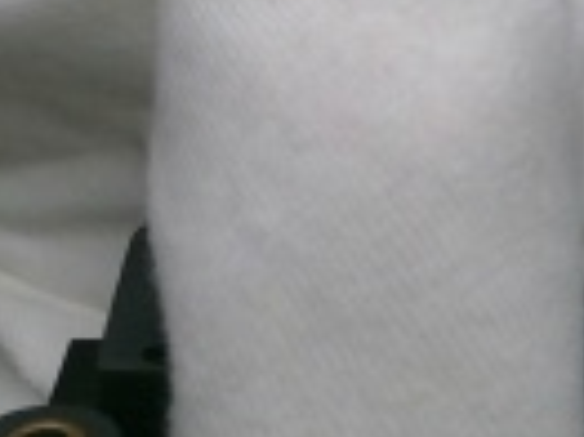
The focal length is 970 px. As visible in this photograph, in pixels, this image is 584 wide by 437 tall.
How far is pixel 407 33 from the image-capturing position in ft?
0.255

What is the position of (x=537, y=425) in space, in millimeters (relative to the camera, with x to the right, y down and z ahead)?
(17, 15, 70)

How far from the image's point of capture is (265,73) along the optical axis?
7.8 cm

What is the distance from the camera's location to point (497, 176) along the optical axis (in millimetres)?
74

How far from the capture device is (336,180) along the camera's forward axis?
74 millimetres

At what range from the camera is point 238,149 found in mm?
77

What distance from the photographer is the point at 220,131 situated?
7.8 centimetres

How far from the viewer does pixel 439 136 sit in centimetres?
7.4

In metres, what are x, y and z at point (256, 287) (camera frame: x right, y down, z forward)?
(-0.003, 0.005, 0.073)

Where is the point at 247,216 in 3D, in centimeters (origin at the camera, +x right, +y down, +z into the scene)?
(-0.4, 0.0, 7.5)

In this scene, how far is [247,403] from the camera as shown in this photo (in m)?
0.072

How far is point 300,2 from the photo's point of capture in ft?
0.259
